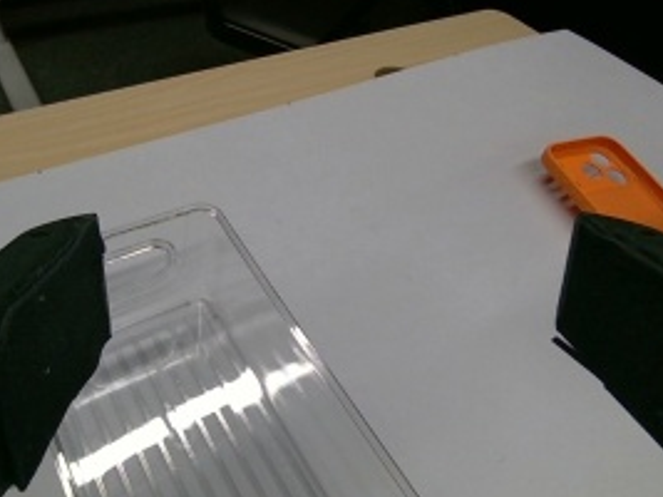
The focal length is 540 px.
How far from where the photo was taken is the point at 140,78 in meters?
1.484

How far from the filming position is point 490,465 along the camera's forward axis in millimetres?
274

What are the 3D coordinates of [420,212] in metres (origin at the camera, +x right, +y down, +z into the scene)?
(0.063, -0.026, 0.386)

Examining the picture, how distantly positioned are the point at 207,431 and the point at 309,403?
53mm

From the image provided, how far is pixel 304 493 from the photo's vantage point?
0.246 meters

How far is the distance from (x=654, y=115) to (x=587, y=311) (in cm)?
54.1

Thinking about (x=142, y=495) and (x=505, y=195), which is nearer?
(x=142, y=495)

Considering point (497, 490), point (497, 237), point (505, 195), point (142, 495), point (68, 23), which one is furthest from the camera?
point (68, 23)

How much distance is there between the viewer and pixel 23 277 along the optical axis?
6.6 centimetres

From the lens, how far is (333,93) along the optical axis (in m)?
0.464

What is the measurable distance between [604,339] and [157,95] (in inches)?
17.08

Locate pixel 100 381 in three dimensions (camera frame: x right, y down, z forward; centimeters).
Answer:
(-11.4, 6.6, 25.9)

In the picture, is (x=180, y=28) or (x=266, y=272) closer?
(x=266, y=272)

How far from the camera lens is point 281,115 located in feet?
1.412

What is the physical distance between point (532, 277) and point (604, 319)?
0.950ft

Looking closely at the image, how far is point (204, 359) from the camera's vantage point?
279 mm

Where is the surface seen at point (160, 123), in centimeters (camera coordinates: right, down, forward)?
(-13.9, -10.2, 42.5)

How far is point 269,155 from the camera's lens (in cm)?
39.6

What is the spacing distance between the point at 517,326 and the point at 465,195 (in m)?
0.114

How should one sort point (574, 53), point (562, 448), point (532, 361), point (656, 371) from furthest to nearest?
point (574, 53) → point (532, 361) → point (562, 448) → point (656, 371)

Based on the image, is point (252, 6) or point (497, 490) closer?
point (497, 490)

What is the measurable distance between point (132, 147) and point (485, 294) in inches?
10.26

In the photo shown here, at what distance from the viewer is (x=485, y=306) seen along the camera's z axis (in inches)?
13.40
